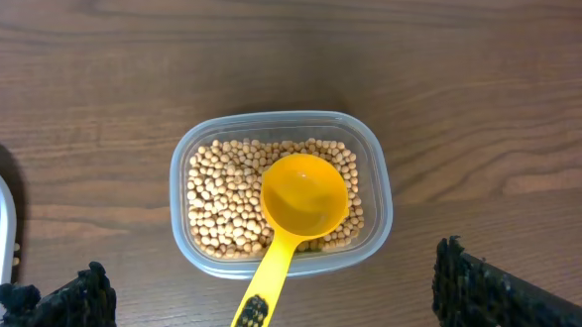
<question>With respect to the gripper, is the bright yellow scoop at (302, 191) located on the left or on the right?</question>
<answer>Right.</answer>
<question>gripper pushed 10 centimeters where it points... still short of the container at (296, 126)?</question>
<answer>Yes.</answer>
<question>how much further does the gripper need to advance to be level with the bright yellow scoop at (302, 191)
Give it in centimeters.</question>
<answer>Around 14.8 centimeters forward.</answer>
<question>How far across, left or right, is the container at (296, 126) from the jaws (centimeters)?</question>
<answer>It's 2.7 centimeters right.</answer>
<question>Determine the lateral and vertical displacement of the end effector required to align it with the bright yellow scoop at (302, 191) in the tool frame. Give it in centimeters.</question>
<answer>It's 3.1 centimeters right and 4.7 centimeters down in the gripper's frame.</answer>
